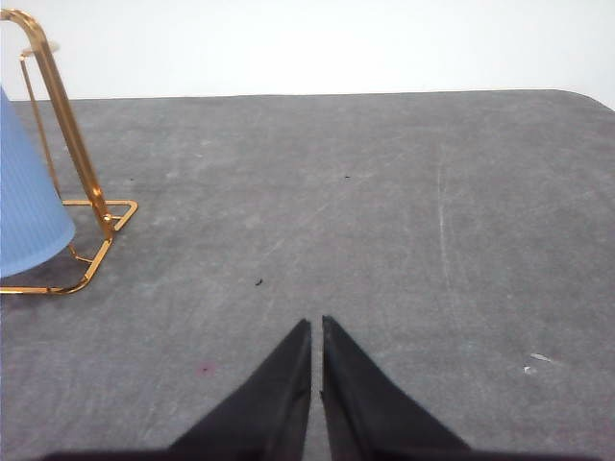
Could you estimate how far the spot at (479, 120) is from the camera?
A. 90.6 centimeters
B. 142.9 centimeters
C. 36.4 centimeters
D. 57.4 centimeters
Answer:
D
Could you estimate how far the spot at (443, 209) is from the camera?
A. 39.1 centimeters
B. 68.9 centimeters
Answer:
A
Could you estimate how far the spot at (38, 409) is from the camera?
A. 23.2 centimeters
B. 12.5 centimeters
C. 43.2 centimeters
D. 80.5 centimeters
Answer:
A
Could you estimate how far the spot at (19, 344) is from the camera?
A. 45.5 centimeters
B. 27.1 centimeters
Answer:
B
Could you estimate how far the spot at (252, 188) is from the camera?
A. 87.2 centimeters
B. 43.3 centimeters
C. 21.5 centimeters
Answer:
B
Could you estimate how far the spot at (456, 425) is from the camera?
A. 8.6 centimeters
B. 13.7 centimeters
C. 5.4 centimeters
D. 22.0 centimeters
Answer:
D
